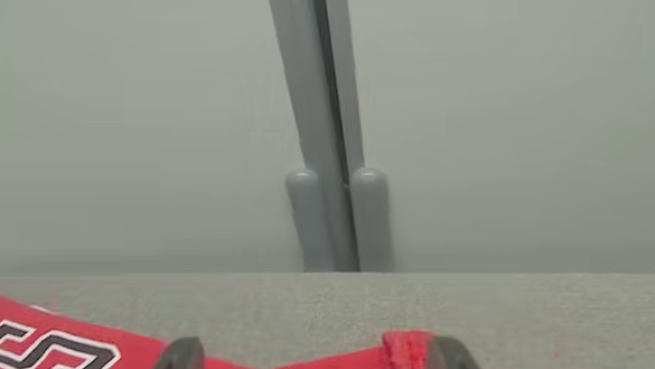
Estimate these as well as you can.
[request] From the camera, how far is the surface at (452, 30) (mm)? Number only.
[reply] 494
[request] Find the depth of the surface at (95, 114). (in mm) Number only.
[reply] 596
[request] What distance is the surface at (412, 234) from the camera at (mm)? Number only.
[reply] 630
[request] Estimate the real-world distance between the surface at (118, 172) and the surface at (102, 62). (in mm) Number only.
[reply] 132
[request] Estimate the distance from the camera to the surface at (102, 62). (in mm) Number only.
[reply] 560
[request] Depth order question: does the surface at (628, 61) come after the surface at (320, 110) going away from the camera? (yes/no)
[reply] no
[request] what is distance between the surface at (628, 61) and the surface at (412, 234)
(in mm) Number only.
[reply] 259
